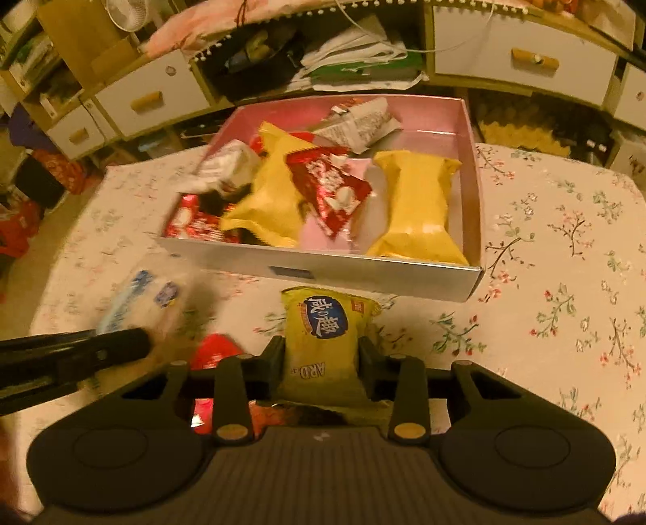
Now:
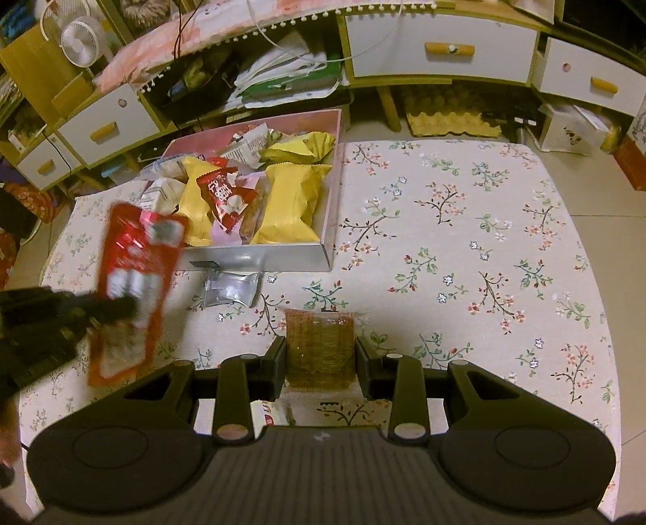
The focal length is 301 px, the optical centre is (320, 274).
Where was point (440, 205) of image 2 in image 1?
[571, 234]
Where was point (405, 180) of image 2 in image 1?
[535, 198]
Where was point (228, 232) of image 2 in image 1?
[333, 236]
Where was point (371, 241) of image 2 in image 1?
[508, 268]
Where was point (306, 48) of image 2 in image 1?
[384, 35]
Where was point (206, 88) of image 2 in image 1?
[270, 63]
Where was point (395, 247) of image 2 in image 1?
[534, 279]
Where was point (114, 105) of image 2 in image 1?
[161, 72]
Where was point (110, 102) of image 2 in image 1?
[157, 69]
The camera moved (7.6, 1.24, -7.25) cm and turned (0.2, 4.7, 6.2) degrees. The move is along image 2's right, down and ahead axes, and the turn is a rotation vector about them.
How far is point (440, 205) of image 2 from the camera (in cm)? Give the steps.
Same point in image 1: (571, 234)
Lens distortion: too large to triangulate
Estimated depth ≈ 28.1 cm
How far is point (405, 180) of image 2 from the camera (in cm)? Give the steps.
Same point in image 1: (535, 198)
Lens distortion: too large to triangulate
Estimated depth ≈ 30.3 cm
